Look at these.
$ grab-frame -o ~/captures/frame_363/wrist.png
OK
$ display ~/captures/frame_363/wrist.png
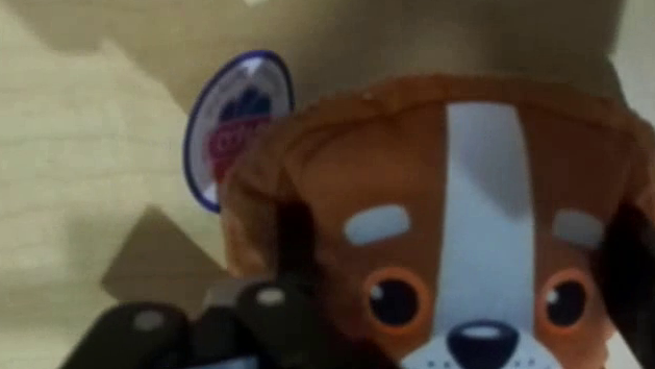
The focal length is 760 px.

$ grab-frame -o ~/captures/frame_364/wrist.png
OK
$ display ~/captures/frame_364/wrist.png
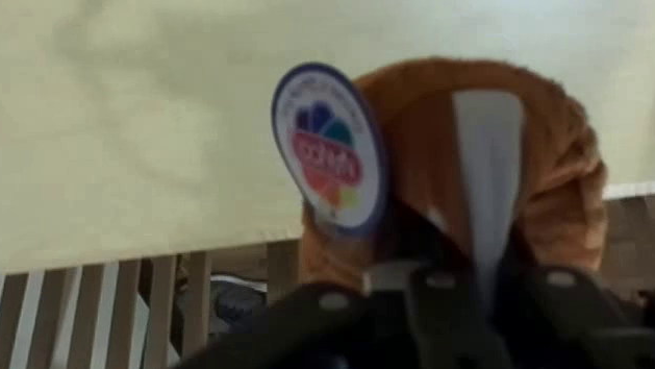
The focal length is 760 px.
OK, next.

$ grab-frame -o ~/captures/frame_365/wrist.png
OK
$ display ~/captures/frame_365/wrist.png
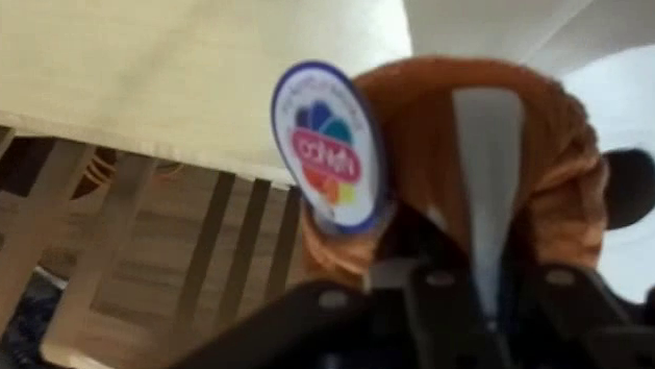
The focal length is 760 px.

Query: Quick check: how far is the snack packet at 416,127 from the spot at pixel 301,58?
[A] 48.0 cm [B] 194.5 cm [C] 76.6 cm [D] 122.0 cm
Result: A
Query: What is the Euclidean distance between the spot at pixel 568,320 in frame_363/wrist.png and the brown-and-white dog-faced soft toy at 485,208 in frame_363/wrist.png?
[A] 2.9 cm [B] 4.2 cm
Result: A
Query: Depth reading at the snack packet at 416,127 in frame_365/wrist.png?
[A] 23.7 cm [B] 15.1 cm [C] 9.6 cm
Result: B
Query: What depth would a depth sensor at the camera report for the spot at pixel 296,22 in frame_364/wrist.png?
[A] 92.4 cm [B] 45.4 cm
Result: B
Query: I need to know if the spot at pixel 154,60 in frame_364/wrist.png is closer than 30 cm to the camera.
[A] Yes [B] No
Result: B
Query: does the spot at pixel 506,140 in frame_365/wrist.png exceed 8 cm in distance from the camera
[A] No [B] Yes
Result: B
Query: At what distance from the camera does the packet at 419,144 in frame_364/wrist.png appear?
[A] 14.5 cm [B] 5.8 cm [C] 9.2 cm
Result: A
